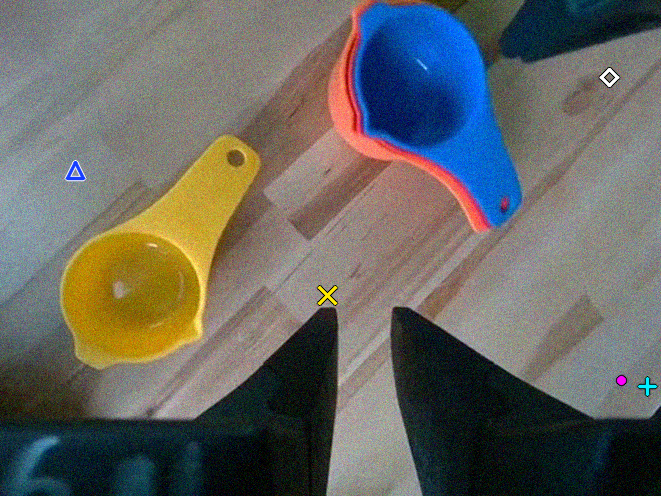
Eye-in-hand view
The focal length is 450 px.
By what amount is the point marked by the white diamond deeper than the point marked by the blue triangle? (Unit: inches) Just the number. 3.2
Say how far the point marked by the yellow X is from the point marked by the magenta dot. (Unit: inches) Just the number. 10.4
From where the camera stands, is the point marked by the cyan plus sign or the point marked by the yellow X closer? point marked by the yellow X
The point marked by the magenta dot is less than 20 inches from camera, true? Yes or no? yes
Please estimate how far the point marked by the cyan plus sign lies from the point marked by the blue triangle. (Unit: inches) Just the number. 18.2
